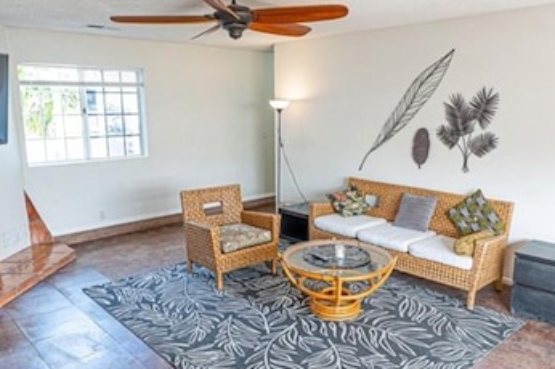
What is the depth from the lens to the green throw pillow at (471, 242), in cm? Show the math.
Edges: (452, 246), (495, 235)
Physical size parallel to the image plane ≈ 38.6 cm
Size in pixels = sqrt((495 - 452)^2 + (246 - 235)^2) = 44 px
Focal length ≈ 440 px
Distance from the camera = focal length * physical size / size in pixels = 440 * 38.6 / 44 = 386.0 cm
